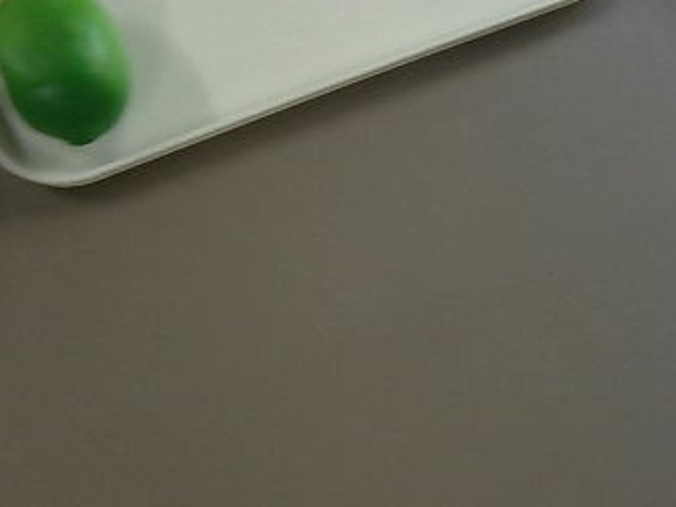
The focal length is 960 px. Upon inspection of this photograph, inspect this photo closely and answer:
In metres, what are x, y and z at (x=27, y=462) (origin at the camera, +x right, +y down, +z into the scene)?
(-0.118, 0.079, 0.365)

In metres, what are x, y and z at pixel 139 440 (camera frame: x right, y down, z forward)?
(-0.076, 0.072, 0.369)

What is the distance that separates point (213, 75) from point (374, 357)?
14.0cm

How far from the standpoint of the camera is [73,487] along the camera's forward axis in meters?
0.36

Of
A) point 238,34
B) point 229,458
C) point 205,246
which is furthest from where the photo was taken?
point 238,34

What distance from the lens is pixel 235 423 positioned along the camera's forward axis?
0.37 m

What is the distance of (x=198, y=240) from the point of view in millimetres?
394

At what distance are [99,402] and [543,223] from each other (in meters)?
0.19

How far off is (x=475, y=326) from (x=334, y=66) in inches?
5.04

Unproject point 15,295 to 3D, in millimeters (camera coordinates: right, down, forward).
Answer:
(-128, 17, 384)

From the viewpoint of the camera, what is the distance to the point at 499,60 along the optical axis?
0.42m

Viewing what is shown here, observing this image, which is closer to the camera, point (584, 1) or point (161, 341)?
point (161, 341)

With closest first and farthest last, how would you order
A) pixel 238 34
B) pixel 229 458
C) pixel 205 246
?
pixel 229 458 < pixel 205 246 < pixel 238 34

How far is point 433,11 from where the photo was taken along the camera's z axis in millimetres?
428

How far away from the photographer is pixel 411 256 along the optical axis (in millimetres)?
395

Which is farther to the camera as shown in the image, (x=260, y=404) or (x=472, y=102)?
(x=472, y=102)

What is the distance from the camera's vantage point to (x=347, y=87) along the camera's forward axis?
1.370 feet

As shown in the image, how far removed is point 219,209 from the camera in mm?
398

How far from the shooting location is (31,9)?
370 mm

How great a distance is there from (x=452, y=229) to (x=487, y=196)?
0.02 m

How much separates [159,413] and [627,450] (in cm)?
18.4

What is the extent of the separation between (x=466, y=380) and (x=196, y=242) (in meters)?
0.12

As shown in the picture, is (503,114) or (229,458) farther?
(503,114)
